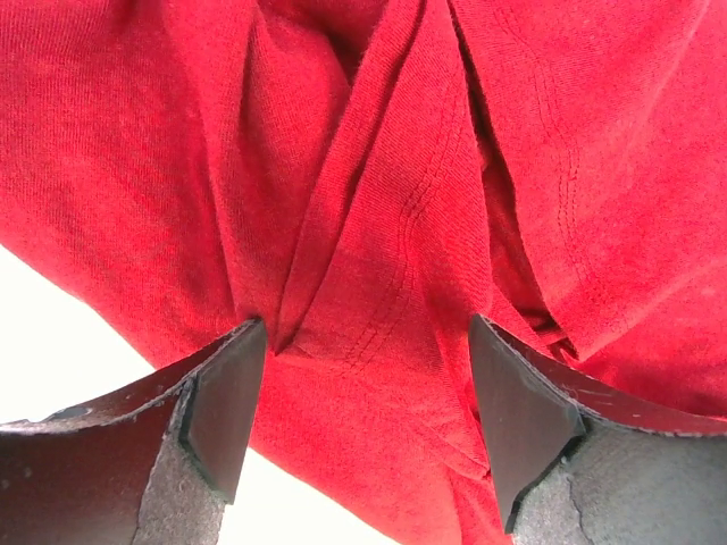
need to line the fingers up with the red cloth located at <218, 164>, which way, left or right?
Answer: left
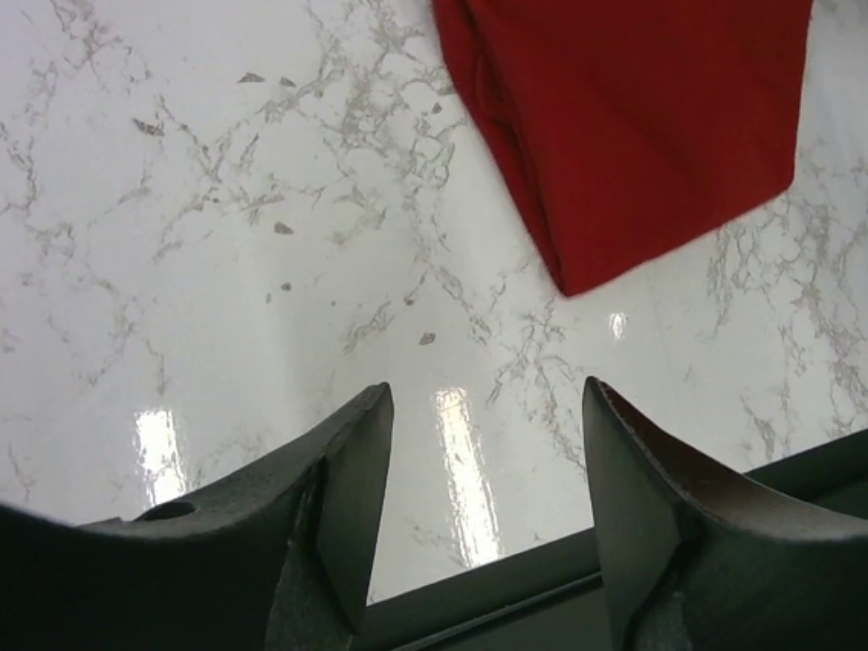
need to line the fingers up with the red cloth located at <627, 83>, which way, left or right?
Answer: right
